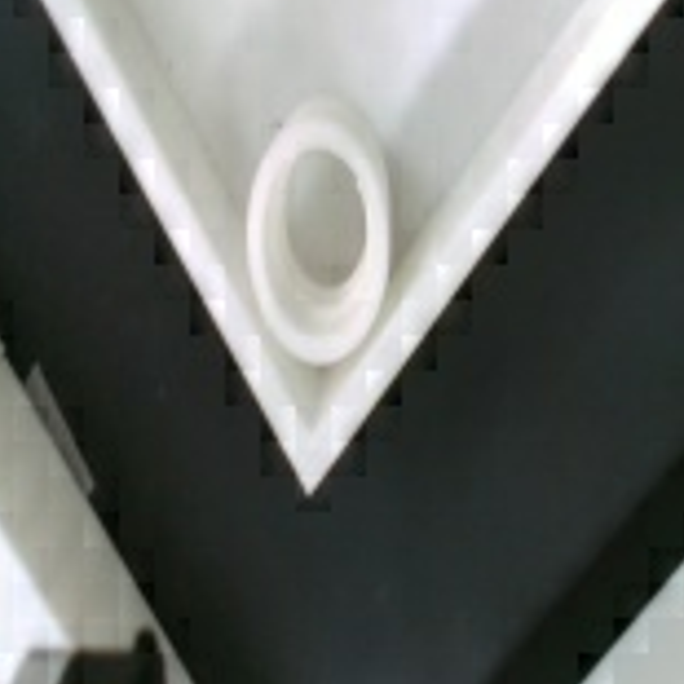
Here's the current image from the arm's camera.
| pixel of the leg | leg not found |
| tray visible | yes |
